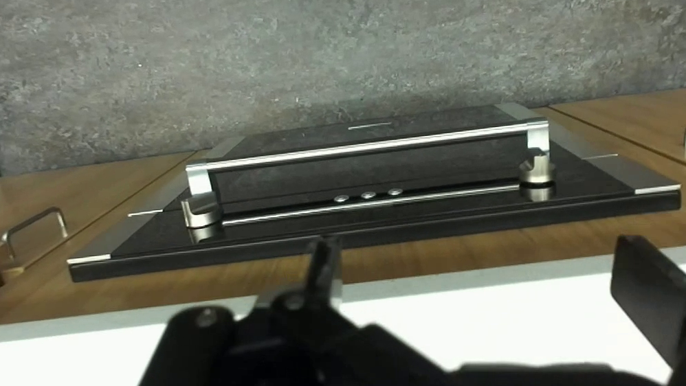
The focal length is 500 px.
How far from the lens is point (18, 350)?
37.8 cm

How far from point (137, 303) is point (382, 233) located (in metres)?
0.23

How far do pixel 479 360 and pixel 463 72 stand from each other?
889mm

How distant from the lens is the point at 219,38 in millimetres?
1146

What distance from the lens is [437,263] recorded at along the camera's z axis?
0.43 meters

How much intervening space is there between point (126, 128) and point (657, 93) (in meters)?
1.17

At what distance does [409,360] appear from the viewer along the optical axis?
0.09 m

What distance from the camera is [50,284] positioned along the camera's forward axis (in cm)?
52.1

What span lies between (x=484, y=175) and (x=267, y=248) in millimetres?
258

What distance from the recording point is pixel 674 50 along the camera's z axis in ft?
3.60

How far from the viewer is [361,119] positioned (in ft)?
3.87

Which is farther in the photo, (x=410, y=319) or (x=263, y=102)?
(x=263, y=102)

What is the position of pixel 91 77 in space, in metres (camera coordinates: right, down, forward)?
(-0.571, -0.264, 1.189)

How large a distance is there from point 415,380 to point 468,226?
409mm

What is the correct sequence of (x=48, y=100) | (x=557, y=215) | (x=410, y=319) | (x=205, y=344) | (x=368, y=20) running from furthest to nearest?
(x=48, y=100)
(x=368, y=20)
(x=557, y=215)
(x=410, y=319)
(x=205, y=344)

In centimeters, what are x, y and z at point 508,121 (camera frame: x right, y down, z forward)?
(20.8, -9.0, 62.1)

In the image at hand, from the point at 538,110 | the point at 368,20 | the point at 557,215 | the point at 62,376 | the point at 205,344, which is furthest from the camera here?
the point at 368,20

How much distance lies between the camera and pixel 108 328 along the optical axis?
371mm

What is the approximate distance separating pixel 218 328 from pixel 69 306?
0.42 meters

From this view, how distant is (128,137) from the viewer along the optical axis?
122.1cm

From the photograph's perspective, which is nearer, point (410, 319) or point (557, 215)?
point (410, 319)

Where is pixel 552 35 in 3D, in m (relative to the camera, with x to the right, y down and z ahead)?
(0.470, -0.355, 1.101)
